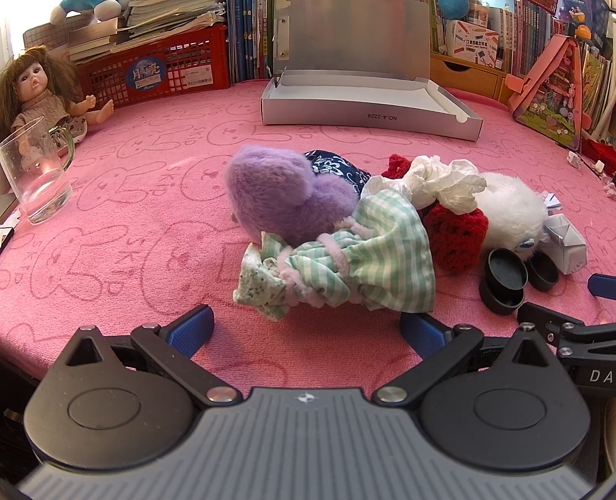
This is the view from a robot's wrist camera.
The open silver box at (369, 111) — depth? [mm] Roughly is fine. 318mm from the camera.
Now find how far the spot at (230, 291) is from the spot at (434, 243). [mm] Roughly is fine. Estimated: 125mm.
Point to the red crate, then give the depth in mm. (161, 73), 473mm
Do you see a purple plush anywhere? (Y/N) Y
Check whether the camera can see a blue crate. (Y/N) N
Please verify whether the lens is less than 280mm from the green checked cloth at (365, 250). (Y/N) Y
